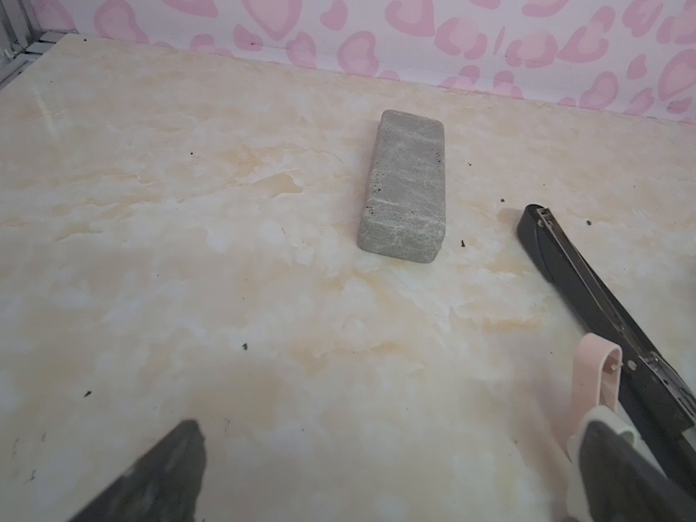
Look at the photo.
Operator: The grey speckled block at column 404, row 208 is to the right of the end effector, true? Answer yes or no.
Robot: Yes
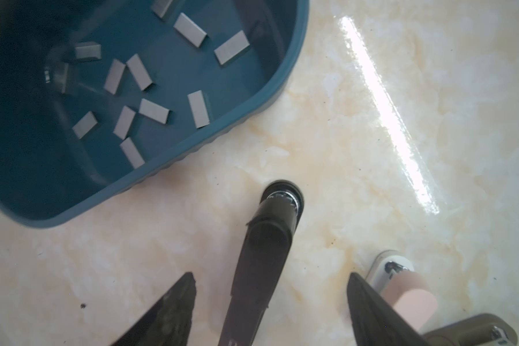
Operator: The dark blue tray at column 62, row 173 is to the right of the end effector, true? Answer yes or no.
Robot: No
